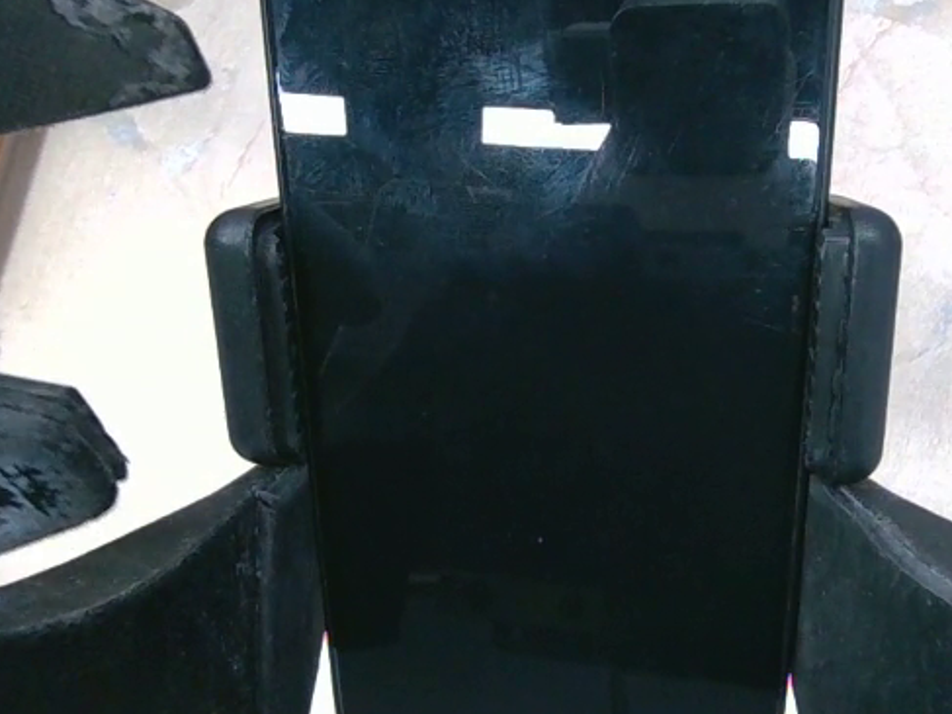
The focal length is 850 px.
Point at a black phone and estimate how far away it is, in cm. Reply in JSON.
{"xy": [556, 40], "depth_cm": 9.9}
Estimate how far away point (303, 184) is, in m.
0.108
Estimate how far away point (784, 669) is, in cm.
11.9
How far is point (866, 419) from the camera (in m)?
0.107
